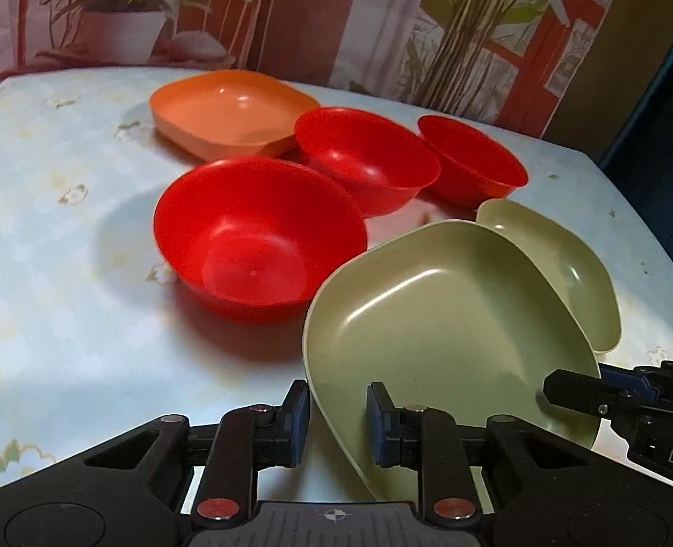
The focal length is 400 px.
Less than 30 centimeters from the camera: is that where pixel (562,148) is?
no
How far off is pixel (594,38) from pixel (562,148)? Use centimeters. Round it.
They're about 21 centimeters apart.
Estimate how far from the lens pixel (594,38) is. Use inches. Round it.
It's roughly 18 inches from the lens.
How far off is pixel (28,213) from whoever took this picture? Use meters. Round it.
About 0.23 meters from the camera.
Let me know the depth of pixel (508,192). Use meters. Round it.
Looks like 0.31 meters.
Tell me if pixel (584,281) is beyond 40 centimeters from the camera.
no
